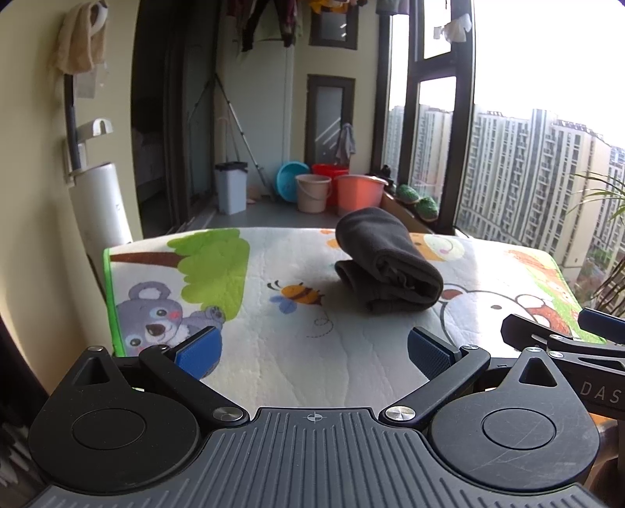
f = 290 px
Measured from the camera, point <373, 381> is 26 cm away.
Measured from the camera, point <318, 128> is 250 cm away.
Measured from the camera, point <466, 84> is 114 cm away.
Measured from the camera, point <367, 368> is 27 cm away.
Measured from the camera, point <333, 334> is 31 cm away.
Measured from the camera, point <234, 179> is 210 cm away.
